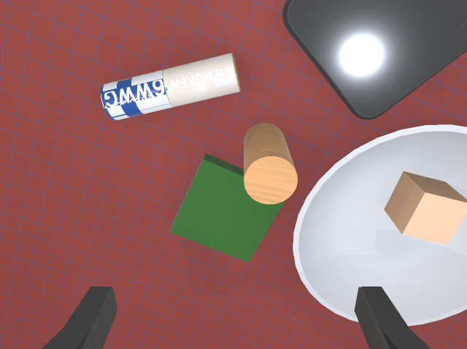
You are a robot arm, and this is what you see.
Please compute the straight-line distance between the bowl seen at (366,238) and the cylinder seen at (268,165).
The bowl seen at (366,238) and the cylinder seen at (268,165) are 10.3 cm apart.
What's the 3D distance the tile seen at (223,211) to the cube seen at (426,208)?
Straight-line distance, the tile seen at (223,211) to the cube seen at (426,208): 10.4 cm.
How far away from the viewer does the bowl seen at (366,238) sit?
The picture puts the bowl seen at (366,238) at a depth of 21.1 cm.
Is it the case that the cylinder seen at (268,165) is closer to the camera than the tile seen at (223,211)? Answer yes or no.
yes
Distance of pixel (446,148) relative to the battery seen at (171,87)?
A straight line from the battery seen at (171,87) to pixel (446,148) would be 14.0 cm long.
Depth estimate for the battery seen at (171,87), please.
In camera coordinates, the battery seen at (171,87) has a depth of 16.2 cm.
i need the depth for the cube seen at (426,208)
The range from the camera to the cube seen at (426,208) is 17.3 cm.
